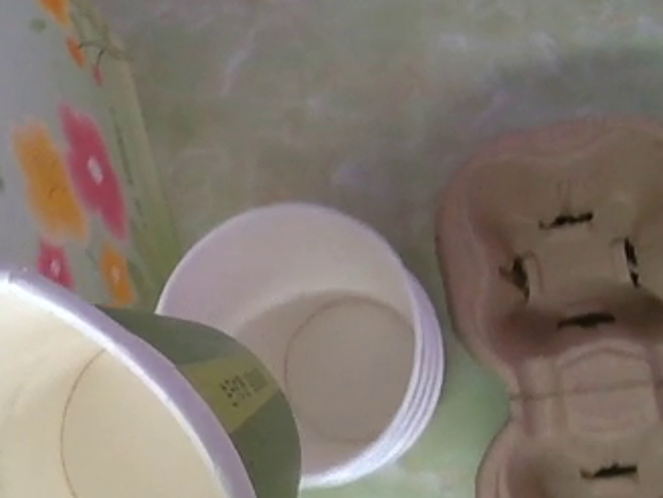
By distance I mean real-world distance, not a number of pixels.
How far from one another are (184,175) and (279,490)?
13.81 inches

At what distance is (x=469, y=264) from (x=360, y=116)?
0.133 meters

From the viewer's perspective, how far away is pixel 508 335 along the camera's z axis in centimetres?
33.4

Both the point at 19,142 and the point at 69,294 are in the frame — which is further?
the point at 19,142

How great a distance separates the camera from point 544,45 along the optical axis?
415 millimetres

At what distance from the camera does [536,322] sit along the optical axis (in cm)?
35.2

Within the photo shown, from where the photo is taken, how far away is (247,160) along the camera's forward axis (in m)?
0.442

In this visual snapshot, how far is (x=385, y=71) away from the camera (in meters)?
0.433

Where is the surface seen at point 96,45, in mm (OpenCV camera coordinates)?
(-131, -113, 432)

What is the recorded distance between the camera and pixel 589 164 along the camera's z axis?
13.12 inches

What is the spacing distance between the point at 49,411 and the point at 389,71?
0.310 meters

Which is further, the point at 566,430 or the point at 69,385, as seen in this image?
the point at 566,430

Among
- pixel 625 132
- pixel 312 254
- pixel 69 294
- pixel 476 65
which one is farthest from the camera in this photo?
pixel 476 65

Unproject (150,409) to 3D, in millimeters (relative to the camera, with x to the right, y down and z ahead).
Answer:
(-40, 36, 170)

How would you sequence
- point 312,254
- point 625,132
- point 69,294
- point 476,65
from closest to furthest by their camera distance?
point 69,294
point 312,254
point 625,132
point 476,65

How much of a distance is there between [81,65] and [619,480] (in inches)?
12.38

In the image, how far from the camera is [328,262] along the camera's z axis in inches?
11.34

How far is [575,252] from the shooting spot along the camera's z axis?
1.184 feet

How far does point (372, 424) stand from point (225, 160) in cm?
18.0

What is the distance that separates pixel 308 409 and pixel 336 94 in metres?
0.179

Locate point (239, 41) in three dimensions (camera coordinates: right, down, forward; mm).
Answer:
(-54, -120, 460)

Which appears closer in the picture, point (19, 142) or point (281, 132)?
point (19, 142)

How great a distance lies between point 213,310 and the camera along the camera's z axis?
0.276 meters
